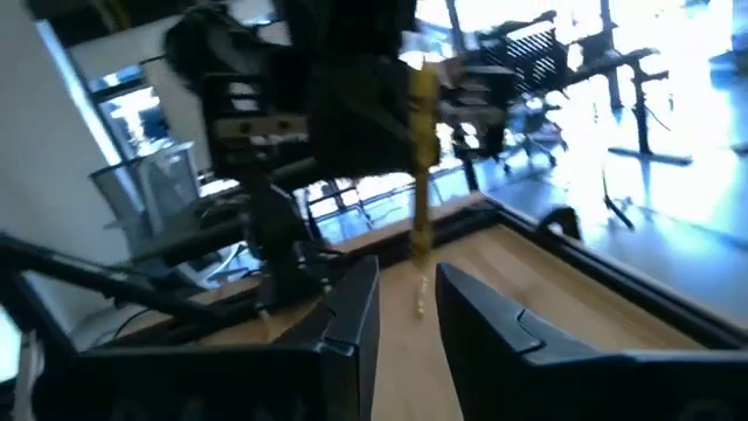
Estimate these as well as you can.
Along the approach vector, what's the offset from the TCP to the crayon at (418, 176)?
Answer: 5.4 centimeters
